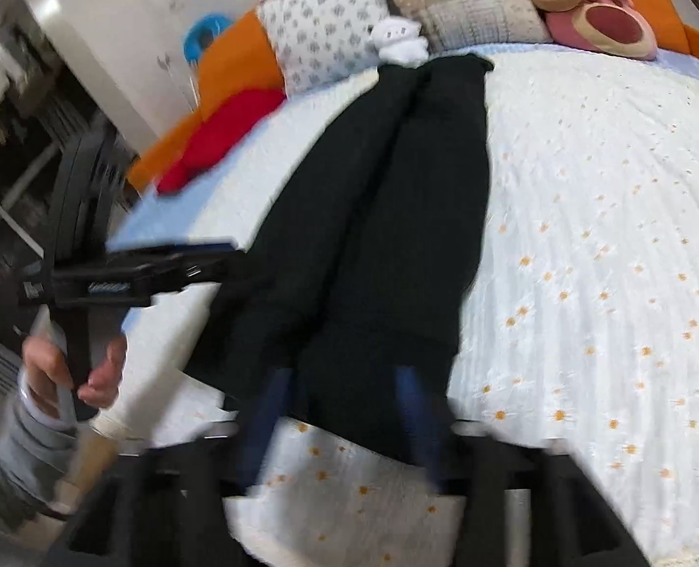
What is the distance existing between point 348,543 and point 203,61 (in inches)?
60.98

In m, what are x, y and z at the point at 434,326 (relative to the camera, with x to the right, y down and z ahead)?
(0.048, 0.024, 0.164)

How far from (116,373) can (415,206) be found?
0.795ft

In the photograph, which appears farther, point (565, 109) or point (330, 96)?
point (330, 96)

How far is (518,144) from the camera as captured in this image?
0.811ft

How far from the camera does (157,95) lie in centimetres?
110.3

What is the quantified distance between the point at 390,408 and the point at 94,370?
0.187 metres

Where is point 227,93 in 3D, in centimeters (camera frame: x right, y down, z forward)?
(-48.2, -76.5, 96.3)

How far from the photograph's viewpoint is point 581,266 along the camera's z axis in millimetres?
151

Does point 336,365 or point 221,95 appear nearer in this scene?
point 336,365

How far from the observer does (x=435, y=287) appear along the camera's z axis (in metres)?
0.176

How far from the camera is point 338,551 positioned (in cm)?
11.7

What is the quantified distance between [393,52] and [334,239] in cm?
69.0

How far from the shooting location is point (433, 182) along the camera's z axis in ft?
0.740

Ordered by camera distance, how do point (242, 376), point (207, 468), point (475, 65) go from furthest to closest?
point (475, 65)
point (242, 376)
point (207, 468)

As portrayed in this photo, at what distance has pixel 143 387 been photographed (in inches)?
11.18

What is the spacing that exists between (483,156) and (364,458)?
25.2 cm

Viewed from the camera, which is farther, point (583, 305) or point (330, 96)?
point (330, 96)

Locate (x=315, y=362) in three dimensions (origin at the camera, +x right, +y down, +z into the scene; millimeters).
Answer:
(-21, 48, 179)

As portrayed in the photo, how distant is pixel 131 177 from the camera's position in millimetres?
920

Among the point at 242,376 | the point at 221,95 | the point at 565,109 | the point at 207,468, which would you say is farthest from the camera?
the point at 221,95

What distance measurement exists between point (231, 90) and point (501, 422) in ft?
4.236

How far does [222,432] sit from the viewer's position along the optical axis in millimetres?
75
